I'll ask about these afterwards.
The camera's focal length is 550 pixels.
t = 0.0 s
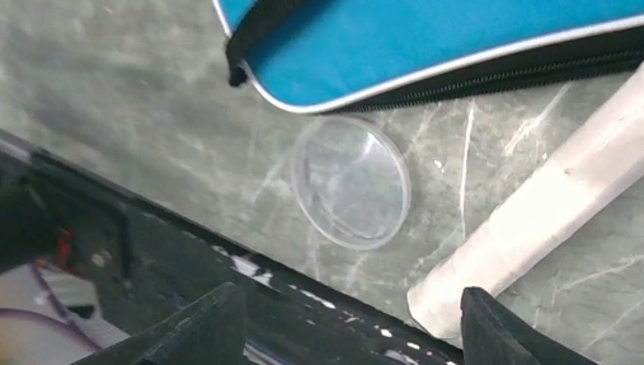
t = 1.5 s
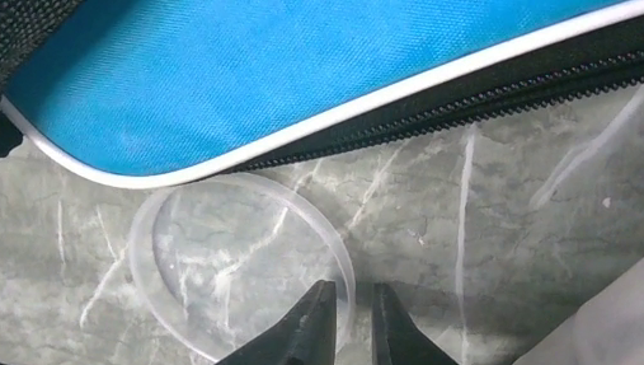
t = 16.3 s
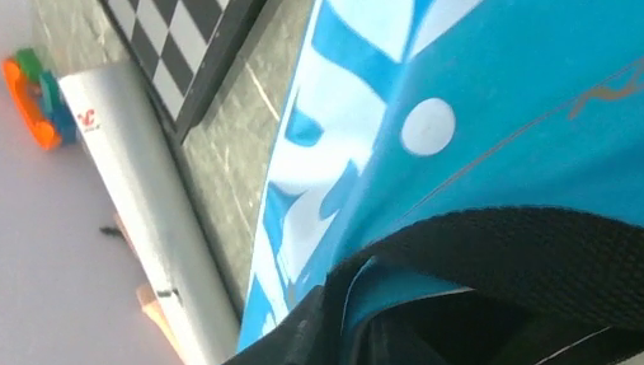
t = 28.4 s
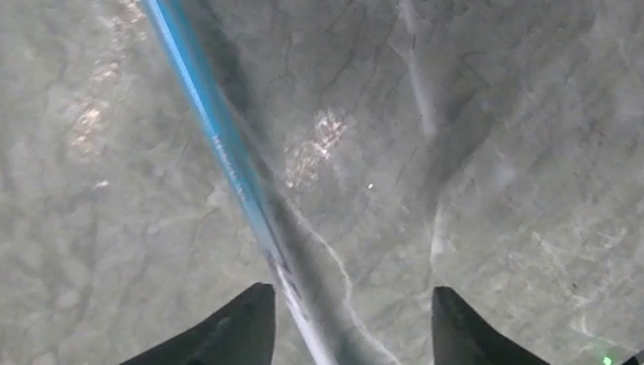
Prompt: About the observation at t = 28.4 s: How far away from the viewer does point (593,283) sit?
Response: 7.1 in.

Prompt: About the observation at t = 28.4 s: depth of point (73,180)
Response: It's about 6.0 in away.

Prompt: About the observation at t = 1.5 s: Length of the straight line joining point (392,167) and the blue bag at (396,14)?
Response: About 1.6 in apart.

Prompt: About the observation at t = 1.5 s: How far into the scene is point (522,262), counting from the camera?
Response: The camera is 5.2 in from point (522,262).

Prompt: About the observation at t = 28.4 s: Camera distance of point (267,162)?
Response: About 5.9 in.

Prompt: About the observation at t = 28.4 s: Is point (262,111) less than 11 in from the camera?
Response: yes

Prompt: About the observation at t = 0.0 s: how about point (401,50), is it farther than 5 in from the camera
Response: yes

